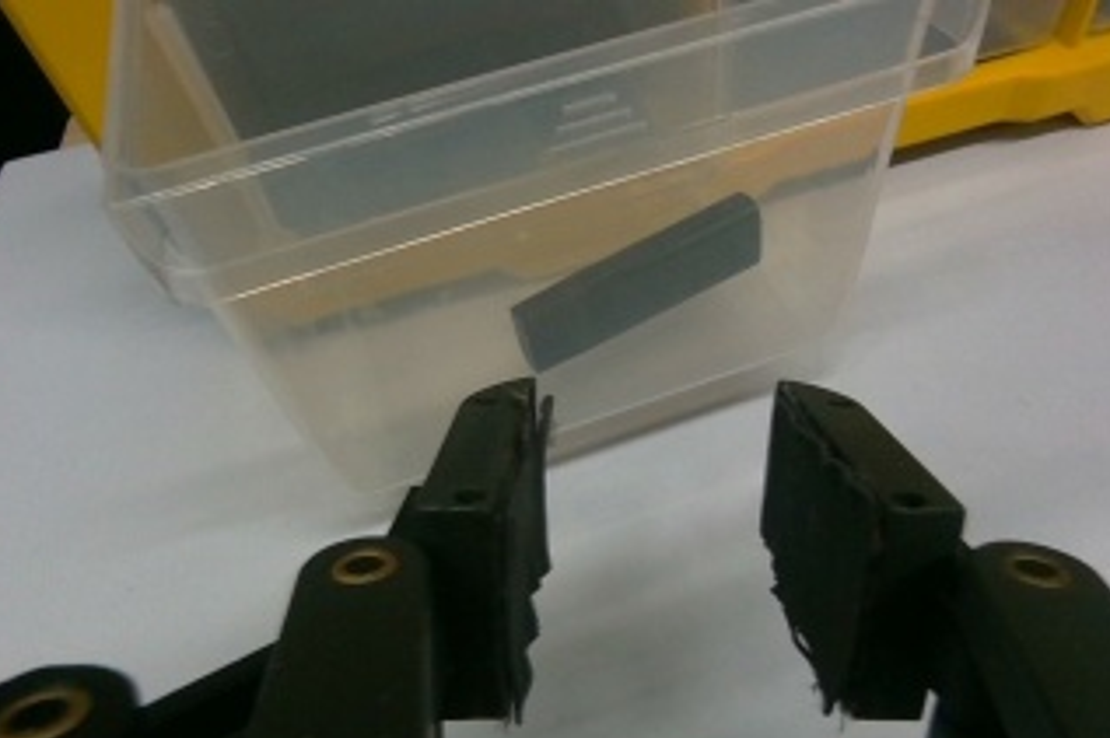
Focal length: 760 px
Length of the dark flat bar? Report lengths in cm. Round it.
About 5 cm.
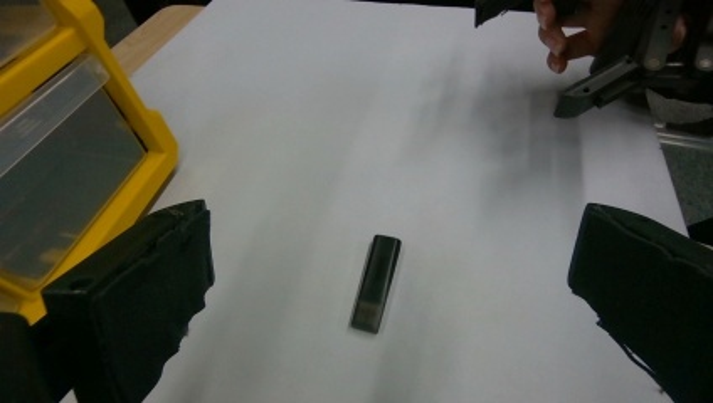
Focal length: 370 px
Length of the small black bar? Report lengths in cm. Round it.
About 6 cm.
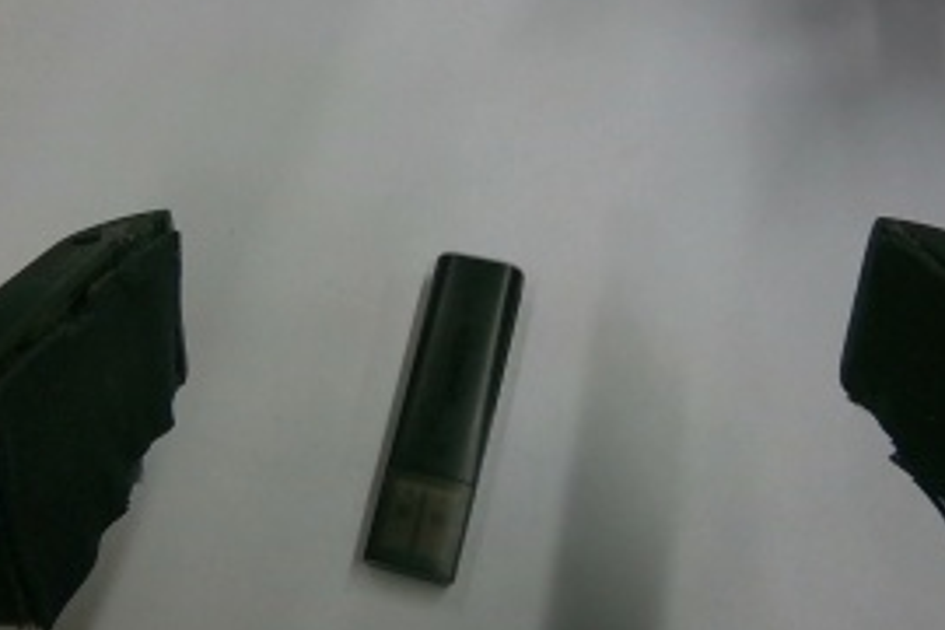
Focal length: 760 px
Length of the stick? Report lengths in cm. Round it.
About 6 cm.
